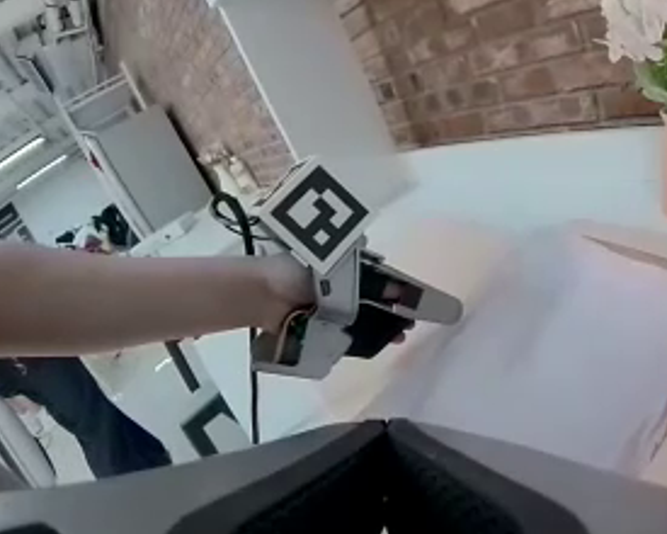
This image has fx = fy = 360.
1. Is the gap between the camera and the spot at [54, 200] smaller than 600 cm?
yes
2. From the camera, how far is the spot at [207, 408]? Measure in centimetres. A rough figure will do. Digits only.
72
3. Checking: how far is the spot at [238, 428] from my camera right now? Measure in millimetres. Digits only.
759
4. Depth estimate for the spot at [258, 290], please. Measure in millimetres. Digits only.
279
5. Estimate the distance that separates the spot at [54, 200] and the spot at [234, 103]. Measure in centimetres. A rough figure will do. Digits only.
329
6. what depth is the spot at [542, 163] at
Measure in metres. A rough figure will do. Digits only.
0.54
